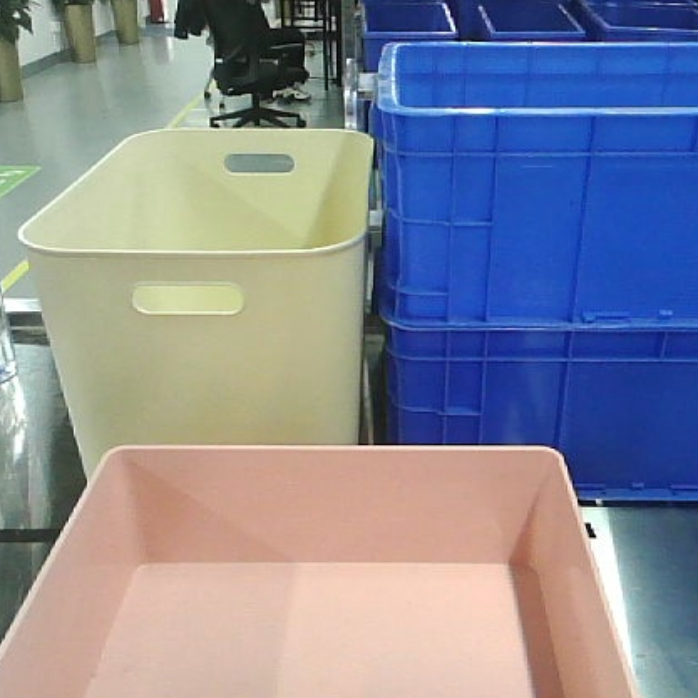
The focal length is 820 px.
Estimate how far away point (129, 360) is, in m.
0.606
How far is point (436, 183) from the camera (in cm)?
57.4
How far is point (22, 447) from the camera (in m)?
0.768
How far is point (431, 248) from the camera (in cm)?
59.6
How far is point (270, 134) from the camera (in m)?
0.884
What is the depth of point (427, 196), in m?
0.579
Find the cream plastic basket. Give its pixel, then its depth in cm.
(191, 293), 94.8 cm
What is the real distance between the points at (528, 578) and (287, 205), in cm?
50.0
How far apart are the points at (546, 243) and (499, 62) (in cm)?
31.4
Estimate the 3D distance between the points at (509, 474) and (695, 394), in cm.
17.9
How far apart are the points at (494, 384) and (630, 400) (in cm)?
10.9
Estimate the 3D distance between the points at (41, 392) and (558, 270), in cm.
56.4
